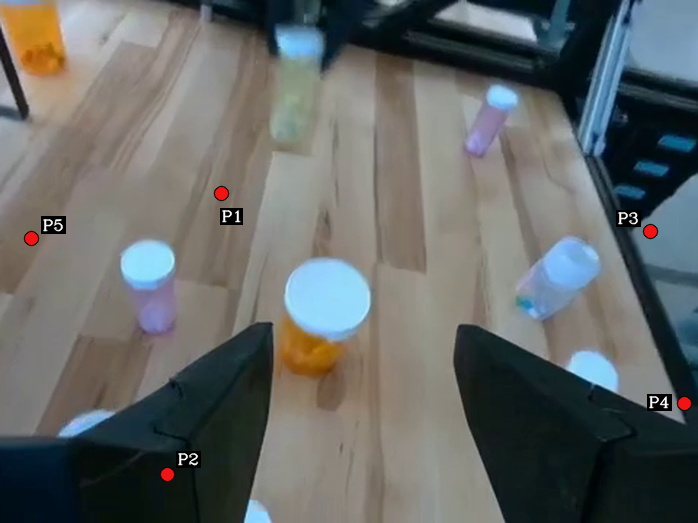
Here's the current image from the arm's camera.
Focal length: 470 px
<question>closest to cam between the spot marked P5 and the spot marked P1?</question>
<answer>spot marked P5</answer>
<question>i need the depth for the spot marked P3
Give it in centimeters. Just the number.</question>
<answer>174.6</answer>
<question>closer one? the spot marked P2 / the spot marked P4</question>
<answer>spot marked P2</answer>
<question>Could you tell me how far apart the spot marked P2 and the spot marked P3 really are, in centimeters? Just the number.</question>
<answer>203.6</answer>
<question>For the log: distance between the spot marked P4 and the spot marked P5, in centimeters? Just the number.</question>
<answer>45.6</answer>
